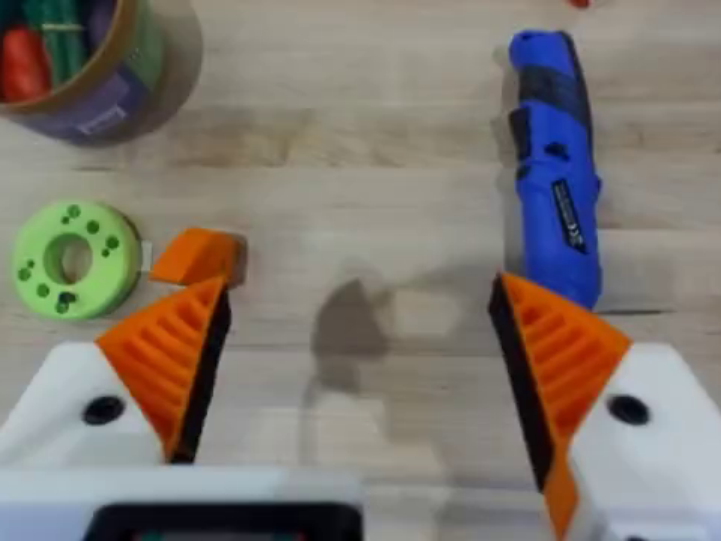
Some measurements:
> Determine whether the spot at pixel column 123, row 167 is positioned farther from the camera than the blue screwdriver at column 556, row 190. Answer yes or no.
yes
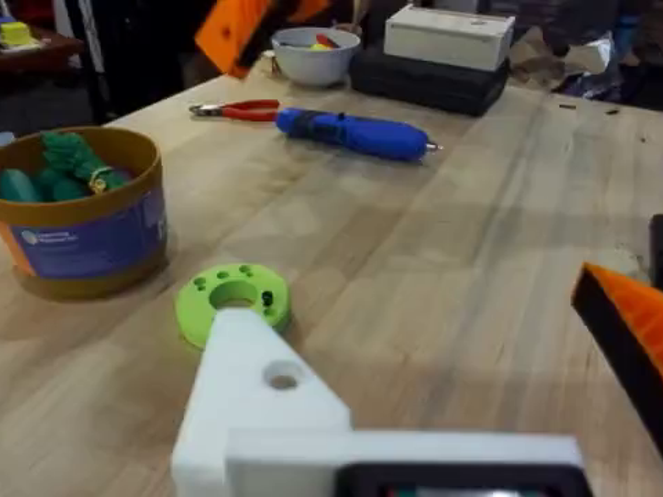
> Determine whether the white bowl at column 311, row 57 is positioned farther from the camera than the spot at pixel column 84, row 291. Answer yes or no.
yes
